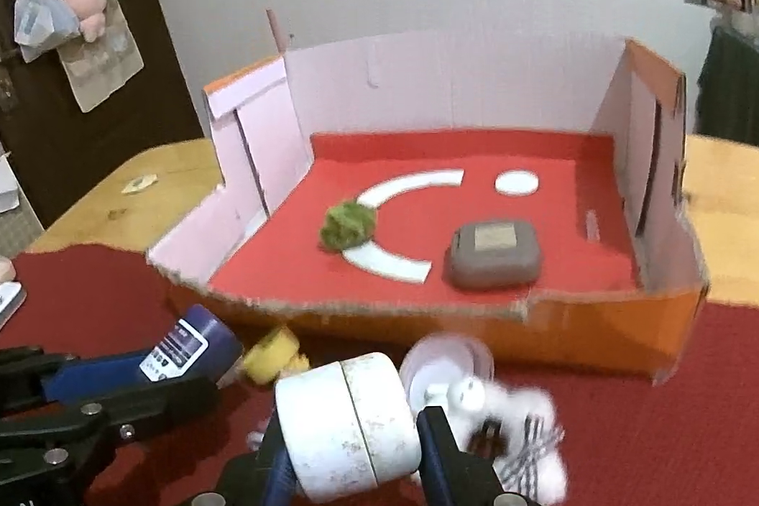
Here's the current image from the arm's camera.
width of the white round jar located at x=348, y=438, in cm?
3.0cm
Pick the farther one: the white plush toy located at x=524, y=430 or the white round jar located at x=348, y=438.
the white plush toy
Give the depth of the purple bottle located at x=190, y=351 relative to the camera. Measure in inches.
6.1in
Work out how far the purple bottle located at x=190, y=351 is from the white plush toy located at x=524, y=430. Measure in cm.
12.6cm
